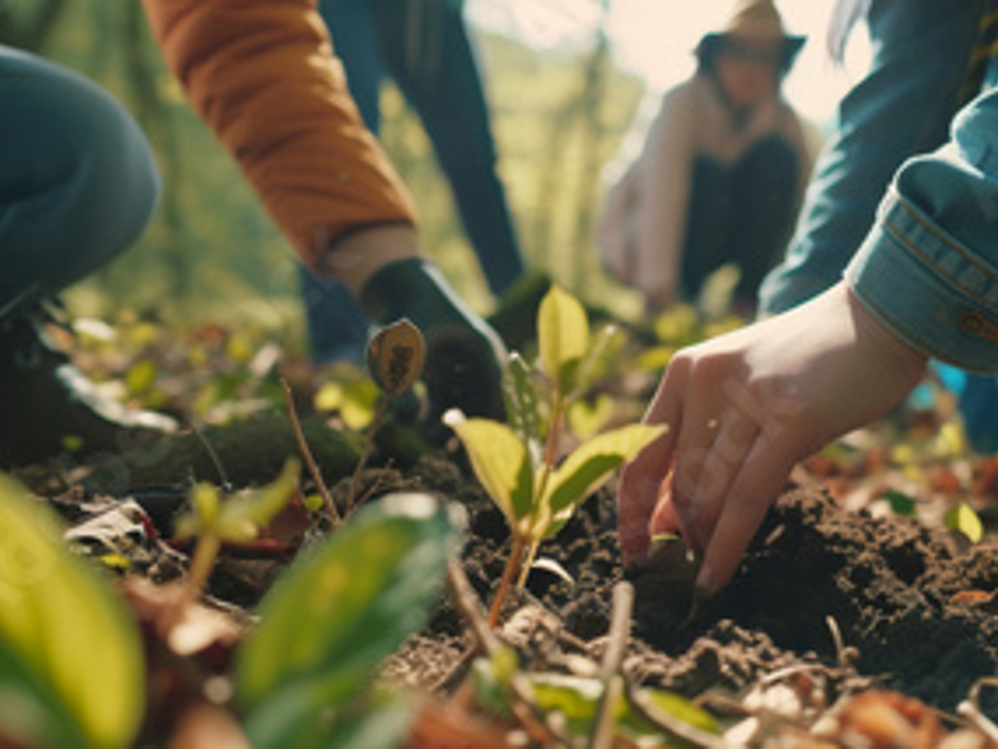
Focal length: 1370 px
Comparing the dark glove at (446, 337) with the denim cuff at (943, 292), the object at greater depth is the dark glove.
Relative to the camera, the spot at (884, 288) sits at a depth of twenty-seven inches.
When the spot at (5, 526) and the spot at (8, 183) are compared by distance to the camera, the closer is the spot at (5, 526).
